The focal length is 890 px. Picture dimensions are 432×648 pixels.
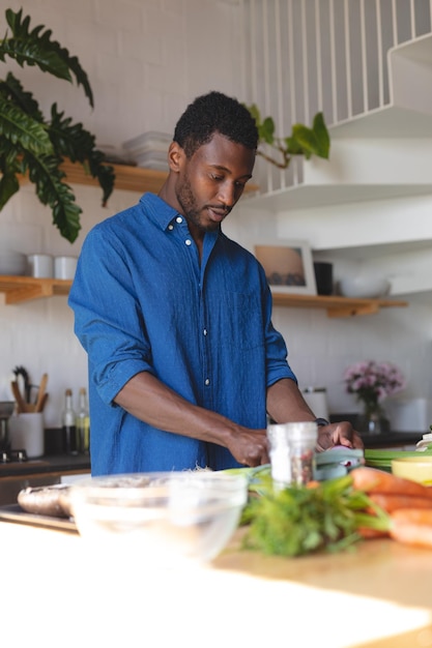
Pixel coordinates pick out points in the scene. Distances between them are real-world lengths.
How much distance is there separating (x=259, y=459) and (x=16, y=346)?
98.3 inches

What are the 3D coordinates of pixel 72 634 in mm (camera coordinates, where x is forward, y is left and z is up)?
(882, 142, -306)

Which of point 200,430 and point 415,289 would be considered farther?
point 415,289

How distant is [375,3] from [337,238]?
1311mm

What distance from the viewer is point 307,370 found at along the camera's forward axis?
486 cm

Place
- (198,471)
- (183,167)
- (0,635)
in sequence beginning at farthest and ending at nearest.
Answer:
1. (183,167)
2. (198,471)
3. (0,635)

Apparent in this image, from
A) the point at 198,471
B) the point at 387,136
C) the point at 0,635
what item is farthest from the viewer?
the point at 387,136

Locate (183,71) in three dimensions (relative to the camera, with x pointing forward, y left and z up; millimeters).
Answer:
(4570, 164, 1291)

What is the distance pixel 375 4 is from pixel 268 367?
329 cm

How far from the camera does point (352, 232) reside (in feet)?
15.6

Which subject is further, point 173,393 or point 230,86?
point 230,86

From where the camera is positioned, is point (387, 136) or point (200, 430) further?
point (387, 136)

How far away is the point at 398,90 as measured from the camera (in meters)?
3.92

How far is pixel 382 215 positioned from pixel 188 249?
2.70m

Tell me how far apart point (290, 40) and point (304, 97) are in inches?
12.1

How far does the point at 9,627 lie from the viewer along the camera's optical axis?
0.96 metres

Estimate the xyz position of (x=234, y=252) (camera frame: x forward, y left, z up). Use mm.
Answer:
(2334, -49, 188)

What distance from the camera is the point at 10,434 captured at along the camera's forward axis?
11.9ft

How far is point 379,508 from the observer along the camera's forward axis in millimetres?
1117

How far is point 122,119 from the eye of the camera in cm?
427

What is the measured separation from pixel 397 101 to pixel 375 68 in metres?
1.20

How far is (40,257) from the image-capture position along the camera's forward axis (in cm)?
368

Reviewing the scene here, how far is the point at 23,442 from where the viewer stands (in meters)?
3.64
